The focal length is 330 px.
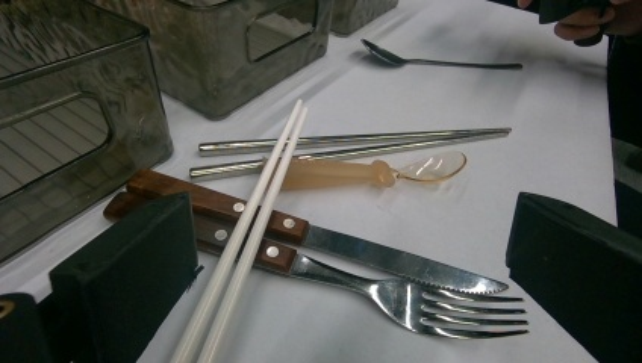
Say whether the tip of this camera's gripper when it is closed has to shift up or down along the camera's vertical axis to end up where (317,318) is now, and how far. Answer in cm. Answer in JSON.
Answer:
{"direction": "down", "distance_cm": 5.5}

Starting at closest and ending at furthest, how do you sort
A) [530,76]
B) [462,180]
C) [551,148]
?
[462,180] → [551,148] → [530,76]

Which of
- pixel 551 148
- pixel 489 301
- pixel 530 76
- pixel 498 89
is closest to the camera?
pixel 489 301

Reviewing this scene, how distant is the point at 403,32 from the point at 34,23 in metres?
0.34

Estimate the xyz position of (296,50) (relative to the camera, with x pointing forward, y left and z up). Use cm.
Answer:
(26.8, 1.9, 10.7)

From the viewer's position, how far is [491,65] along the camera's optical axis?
34.5 centimetres

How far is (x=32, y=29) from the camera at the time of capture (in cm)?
21.8

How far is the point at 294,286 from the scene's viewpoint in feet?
0.51

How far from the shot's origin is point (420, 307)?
0.502 feet

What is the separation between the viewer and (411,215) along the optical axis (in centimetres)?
19.3

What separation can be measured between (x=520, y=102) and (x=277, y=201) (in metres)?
0.25

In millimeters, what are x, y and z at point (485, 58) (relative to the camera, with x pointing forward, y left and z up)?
(358, -182, 135)

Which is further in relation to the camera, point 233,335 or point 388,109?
point 388,109

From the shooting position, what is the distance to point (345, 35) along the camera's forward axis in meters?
0.35

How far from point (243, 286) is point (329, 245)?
1.86 inches

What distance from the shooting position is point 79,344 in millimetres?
57

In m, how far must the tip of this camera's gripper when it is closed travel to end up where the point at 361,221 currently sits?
0.08

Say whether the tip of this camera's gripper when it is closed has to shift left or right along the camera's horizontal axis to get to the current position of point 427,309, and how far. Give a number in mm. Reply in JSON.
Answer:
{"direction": "right", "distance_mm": 40}

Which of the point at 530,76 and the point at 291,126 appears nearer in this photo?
the point at 291,126

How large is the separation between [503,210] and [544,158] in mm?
79

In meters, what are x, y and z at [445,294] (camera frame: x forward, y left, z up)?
(0.159, -0.062, -0.055)

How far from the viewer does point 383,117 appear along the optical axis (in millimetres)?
258

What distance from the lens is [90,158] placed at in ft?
0.51

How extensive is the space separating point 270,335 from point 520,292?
0.13 meters

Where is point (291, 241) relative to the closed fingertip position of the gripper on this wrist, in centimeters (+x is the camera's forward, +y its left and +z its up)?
(5.4, 2.5, -2.4)

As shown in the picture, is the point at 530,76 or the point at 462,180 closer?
the point at 462,180

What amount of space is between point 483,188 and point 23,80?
9.52 inches
